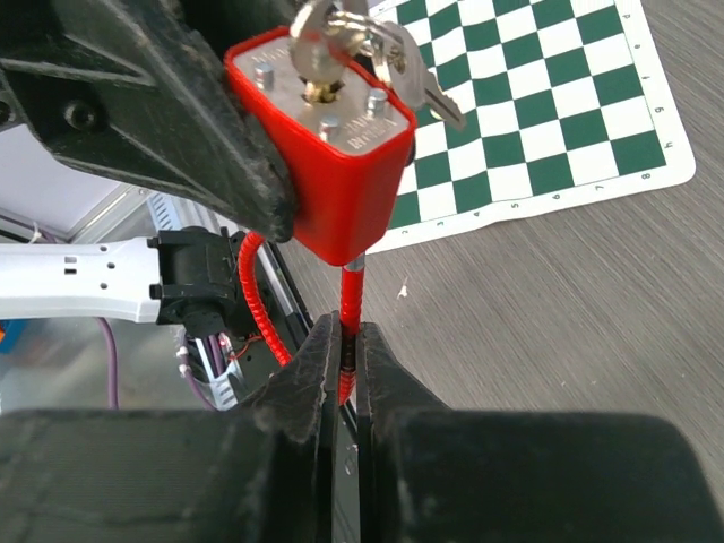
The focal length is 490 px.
Could you estimate how far the spot at pixel x=263, y=143 is from the camera? Answer: 8.1 centimetres.
How far does the camera sit from the spot at pixel x=332, y=369? Answer: 10.1 centimetres.
Quick one: depth of the spot at pixel x=302, y=27? Answer: 7.2 centimetres.
What's the camera's distance to the spot at pixel x=77, y=437? Answer: 3.3 centimetres.
I'm wondering how far the spot at pixel x=563, y=244 is from the spot at pixel x=70, y=261. Answer: 41.1 centimetres.
Length of the straight line joining the spot at pixel x=48, y=49 and the spot at pixel x=77, y=437? Answer: 10.6 centimetres.
what is the distance from camera to the spot at pixel x=70, y=261 minus the distance to the spot at pixel x=48, y=49 Answer: 27.2 centimetres.
What's the camera depth reading for the spot at pixel x=563, y=244? Answer: 43.5 centimetres.
